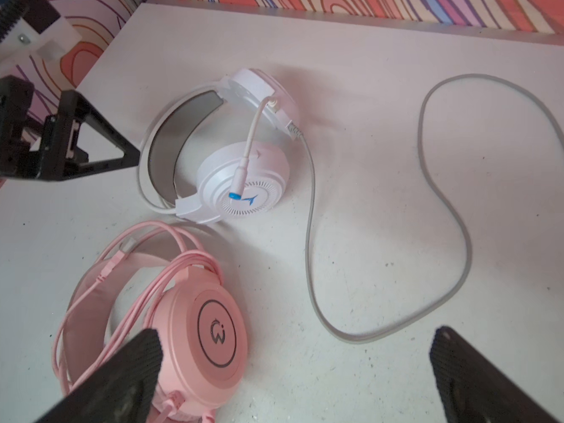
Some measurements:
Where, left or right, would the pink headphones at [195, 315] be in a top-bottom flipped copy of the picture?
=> left
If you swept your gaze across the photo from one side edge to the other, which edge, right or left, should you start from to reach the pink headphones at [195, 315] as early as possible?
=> left
